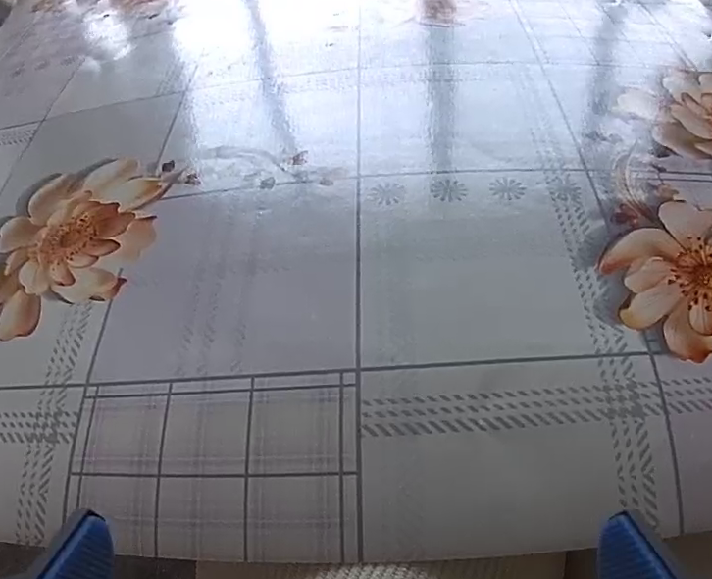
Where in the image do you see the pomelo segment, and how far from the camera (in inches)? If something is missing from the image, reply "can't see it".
can't see it
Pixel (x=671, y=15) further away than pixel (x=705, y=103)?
Yes
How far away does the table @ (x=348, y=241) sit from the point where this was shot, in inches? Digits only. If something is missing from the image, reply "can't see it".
9.2
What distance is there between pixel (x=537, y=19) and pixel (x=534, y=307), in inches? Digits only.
9.3
